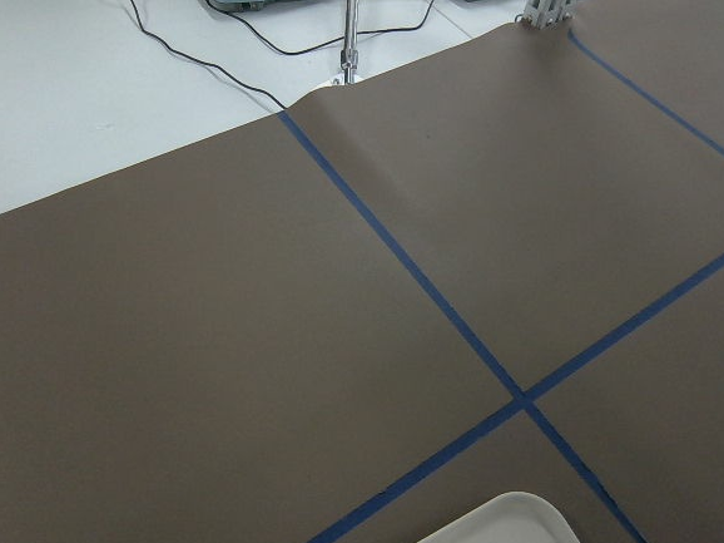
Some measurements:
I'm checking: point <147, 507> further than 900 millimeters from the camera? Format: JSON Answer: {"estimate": false}
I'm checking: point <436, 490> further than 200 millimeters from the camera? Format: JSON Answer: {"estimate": true}
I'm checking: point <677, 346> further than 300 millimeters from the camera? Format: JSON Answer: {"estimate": true}
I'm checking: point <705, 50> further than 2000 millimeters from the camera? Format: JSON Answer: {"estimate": false}
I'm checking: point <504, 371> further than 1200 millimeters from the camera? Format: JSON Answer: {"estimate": false}
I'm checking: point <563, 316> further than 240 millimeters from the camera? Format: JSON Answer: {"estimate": true}
